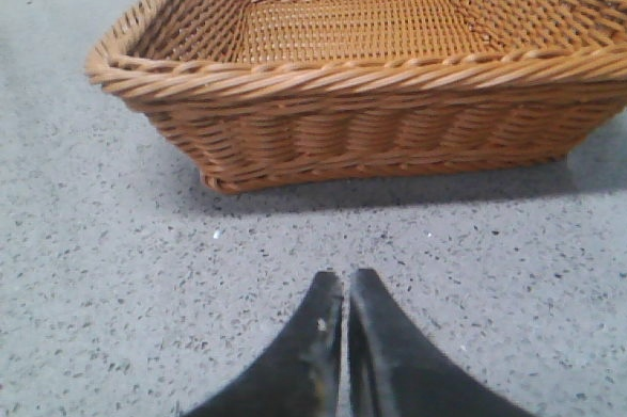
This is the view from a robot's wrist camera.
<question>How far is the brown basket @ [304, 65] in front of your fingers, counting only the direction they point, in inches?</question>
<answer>3.6 in</answer>
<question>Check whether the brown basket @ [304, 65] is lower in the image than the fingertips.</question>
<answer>no</answer>
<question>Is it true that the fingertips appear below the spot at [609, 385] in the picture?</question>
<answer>no</answer>
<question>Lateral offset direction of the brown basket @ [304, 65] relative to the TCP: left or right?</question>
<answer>left</answer>
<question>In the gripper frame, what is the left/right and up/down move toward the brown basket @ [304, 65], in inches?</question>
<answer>left 0.5 in; up 1.8 in</answer>
